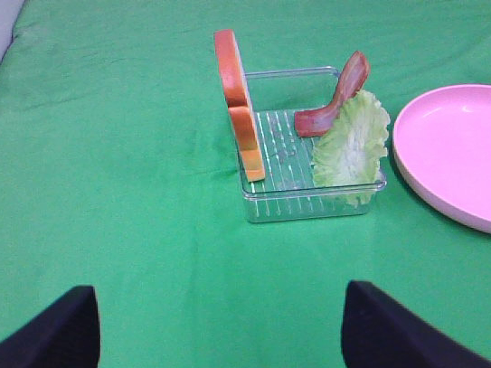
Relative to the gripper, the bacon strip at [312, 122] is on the right.
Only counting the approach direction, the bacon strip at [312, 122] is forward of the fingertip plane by 0.425 meters.
